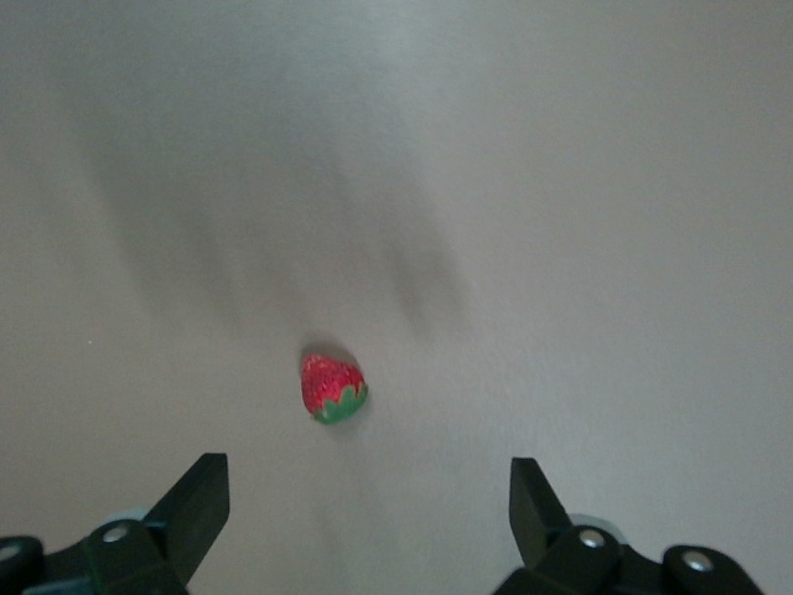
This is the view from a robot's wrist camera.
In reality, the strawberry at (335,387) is 3.1 centimeters wide.
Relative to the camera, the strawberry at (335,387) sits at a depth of 22.2 centimeters.
